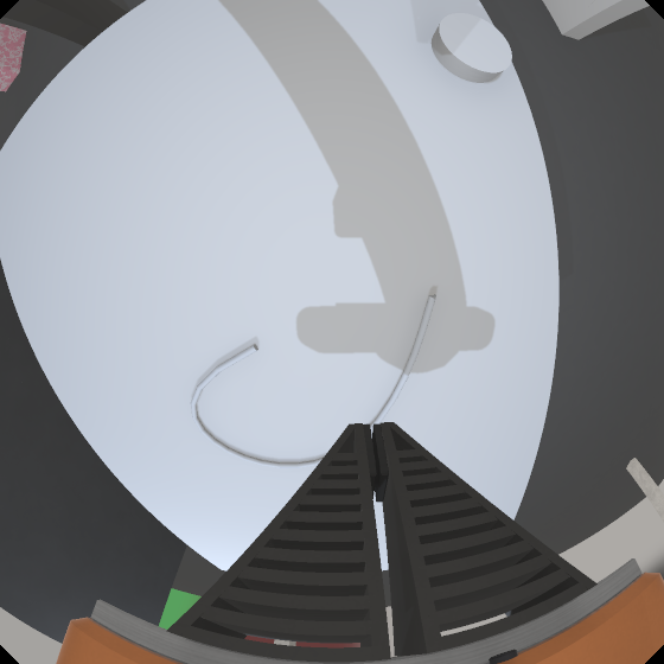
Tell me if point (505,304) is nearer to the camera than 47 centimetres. Yep
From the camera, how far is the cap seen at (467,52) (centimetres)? 10.5 centimetres
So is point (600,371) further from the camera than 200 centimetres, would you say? Nope
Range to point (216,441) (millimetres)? 256 millimetres
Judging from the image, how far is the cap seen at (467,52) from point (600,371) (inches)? 65.5 inches
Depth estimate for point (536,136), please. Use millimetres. 139 millimetres
